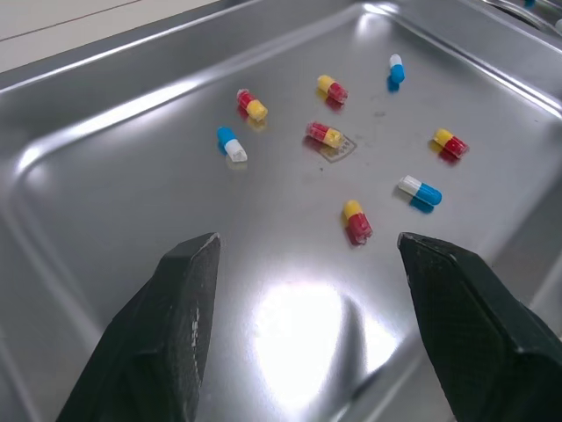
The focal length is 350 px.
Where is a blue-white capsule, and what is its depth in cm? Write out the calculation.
Location: (229, 142)
Edge pixels: (220, 127), (240, 161)
Size in pixels = sqrt((240 - 220)**2 + (161 - 127)**2) = 39 px
Actual size ~ 1.9 cm
Depth = focal length * actual size / size in pixels = 350 * 1.9 / 39 = 17.1 cm
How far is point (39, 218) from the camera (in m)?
0.132
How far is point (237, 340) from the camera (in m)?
0.116
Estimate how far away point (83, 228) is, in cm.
13.5
